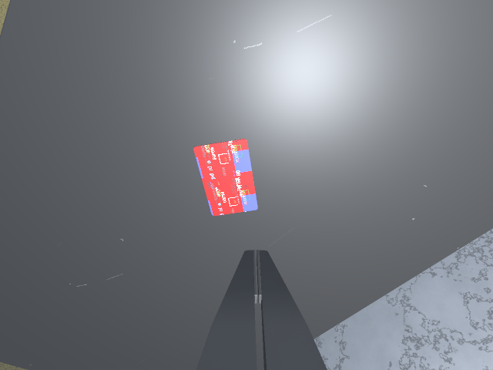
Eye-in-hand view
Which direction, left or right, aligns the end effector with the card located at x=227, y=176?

left

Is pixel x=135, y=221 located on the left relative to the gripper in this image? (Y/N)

Y.

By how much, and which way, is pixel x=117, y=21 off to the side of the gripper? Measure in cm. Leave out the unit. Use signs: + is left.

+10.7

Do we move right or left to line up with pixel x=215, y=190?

left

